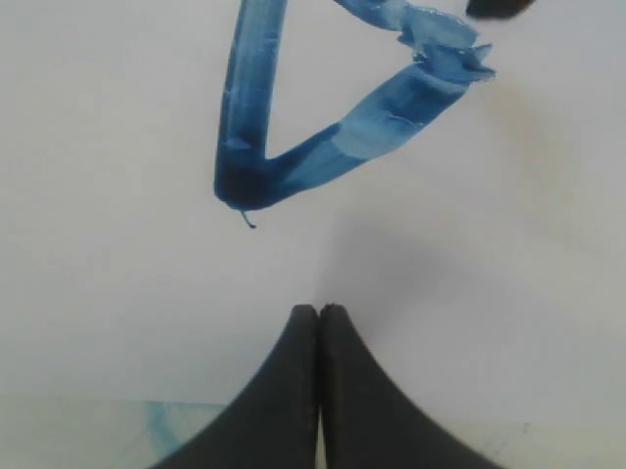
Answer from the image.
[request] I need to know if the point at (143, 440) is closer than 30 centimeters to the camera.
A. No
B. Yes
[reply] B
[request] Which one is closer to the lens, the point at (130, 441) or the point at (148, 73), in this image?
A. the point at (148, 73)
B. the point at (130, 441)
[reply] B
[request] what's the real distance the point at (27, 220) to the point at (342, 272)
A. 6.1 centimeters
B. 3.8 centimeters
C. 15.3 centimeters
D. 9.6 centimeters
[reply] D
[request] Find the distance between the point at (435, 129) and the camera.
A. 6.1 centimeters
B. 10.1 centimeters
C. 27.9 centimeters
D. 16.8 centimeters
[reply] D
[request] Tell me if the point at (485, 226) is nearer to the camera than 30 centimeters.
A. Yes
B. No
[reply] A
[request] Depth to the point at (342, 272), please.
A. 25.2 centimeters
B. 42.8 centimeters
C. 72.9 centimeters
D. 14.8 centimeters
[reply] D
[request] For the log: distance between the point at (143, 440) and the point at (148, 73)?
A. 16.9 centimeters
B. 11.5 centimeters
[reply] B
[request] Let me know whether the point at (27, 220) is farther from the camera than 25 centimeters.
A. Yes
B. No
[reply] B
